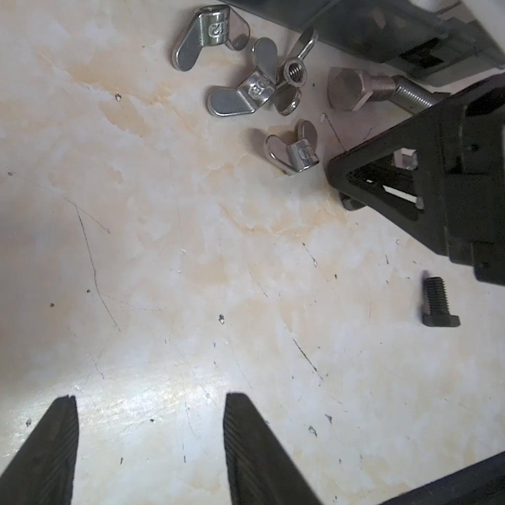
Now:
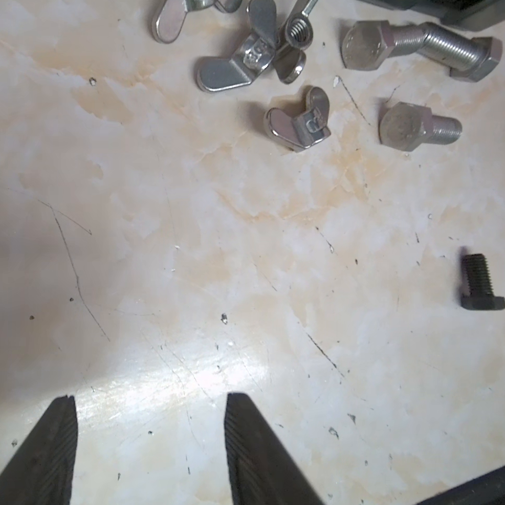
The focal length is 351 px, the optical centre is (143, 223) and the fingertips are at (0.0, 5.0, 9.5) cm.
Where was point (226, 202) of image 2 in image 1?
[227, 214]
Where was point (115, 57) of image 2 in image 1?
[138, 78]
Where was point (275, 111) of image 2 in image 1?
[273, 138]
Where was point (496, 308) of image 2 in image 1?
[451, 326]
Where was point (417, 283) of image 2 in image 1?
[386, 300]
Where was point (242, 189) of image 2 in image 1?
[241, 204]
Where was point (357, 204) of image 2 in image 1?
[338, 225]
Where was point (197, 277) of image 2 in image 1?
[199, 280]
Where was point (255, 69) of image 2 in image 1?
[258, 101]
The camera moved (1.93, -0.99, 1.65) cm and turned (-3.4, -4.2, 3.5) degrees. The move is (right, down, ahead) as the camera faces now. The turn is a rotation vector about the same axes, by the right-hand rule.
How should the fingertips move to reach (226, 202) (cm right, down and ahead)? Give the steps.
Same point in image 1: (227, 214)
Lens distortion: small
Without the rotation = (227, 214) rotated by (3.4, 4.2, -3.5) degrees = (254, 187)
Parallax in x = 254 - 226 = 28 px
Pixels from centre = 254 - 143 = 111 px
Depth = (focal length * move right - pixels from centre * move ahead) / parallax = (351 * 1.93 - 111 * 1.65) / 28 = (677.43 - 183.15) / 28 = 494.28 / 28 = 17.7 cm
Right of the camera = (x - centre x) * depth / focal length = (226 - 143) * 17.7 / 351 = 4.2 cm
Down from the camera = (y - centre y) * depth / focal length = (202 - 223) * 17.7 / 351 = -1.1 cm
From the fingertips = (right, down, depth) - fingertips = (4.2, -1.1, 17.7) - (0.0, 5.0, 9.5) = (4.2, -6.1, 8.2) cm
Is that point where the fingertips would close? no
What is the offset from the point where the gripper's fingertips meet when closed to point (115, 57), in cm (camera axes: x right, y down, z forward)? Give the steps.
Same point in image 1: (138, 78)
Lens distortion: small
Without the rotation = (138, 78) rotated by (3.4, 4.2, -3.5) degrees = (154, 53)
Parallax in x = 154 - 115 = 39 px
Pixels from centre = 154 - 143 = 11 px
Depth = (focal length * move right - pixels from centre * move ahead) / parallax = (351 * 1.93 - 11 * 1.65) / 39 = (677.43 - 18.15) / 39 = 659.28 / 39 = 16.9 cm
Right of the camera: about -1.3 cm
Down from the camera: about -7.5 cm
From the fingertips = (right, down, depth) - fingertips = (-1.3, -7.5, 16.9) - (0.0, 5.0, 9.5) = (-1.3, -12.5, 7.4) cm
Is that point where the fingertips would close? no
